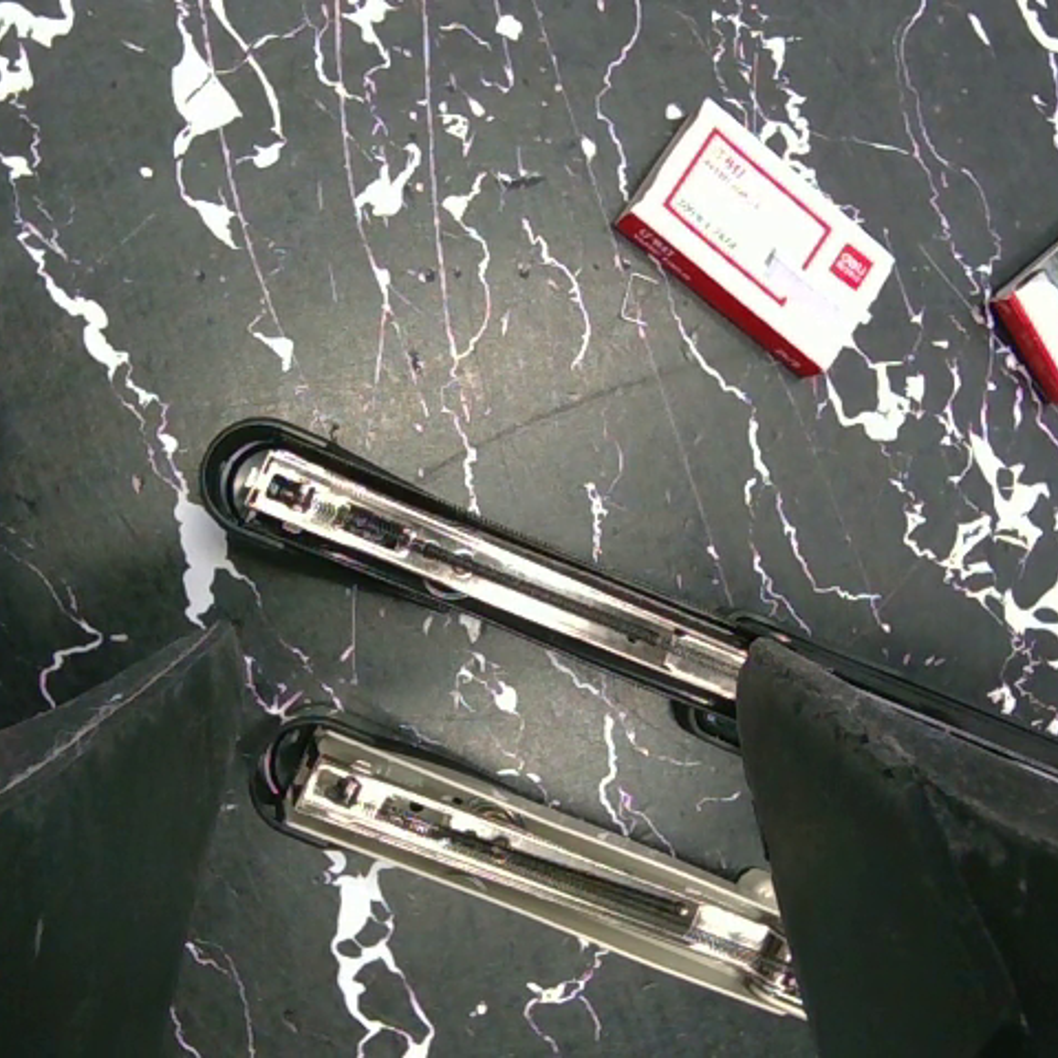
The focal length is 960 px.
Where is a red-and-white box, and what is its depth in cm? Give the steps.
Position in the image: (737, 225)
Endpoints: (660, 161), (860, 323)
Apparent size = √((860 − 660)² + (323 − 161)²) = 257 px
Real size ≈ 6.9 cm
Depth = focal length × real size / apparent size = 960 × 6.9 / 257 = 25.8 cm
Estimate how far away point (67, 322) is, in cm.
22.1
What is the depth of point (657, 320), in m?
0.255
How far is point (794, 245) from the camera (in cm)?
25.2
